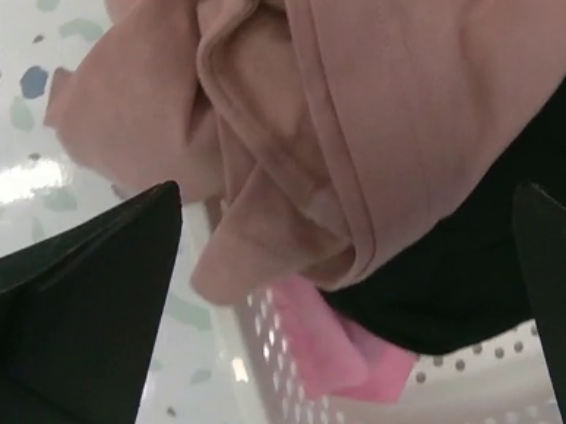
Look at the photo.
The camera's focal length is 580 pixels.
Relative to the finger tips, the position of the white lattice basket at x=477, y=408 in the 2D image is lower.
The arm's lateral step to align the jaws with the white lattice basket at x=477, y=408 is 3 inches right.
